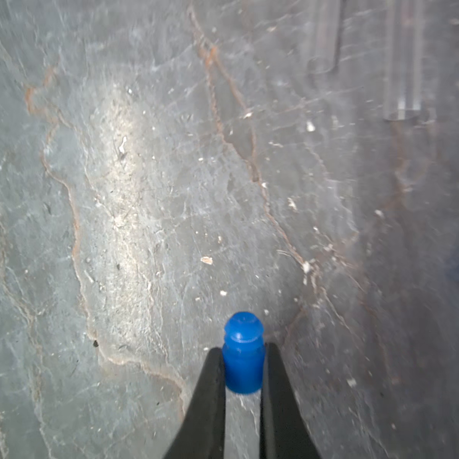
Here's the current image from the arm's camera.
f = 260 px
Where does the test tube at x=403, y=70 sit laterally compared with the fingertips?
Just about 9.0 cm right.
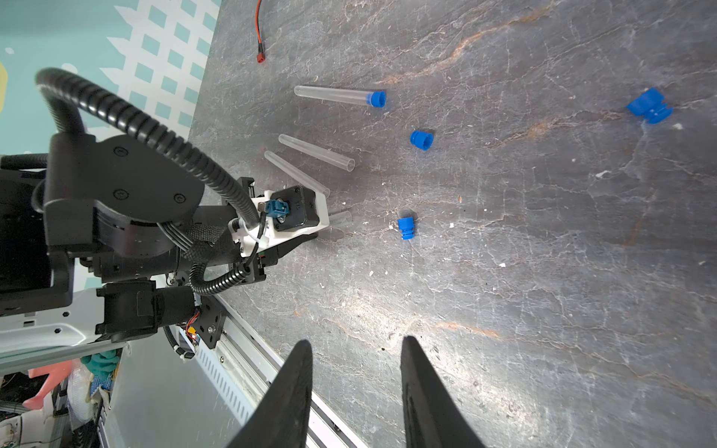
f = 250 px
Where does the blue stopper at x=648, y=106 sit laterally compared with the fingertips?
Just about 20.2 cm right.
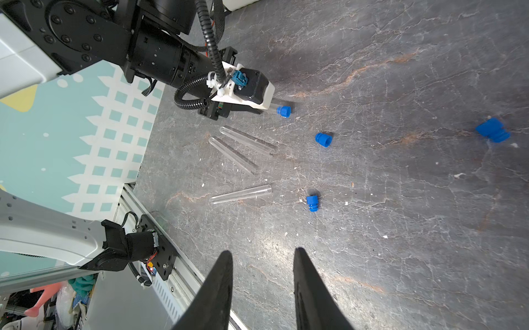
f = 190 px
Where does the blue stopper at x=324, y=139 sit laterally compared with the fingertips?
Just about 8.9 cm right.
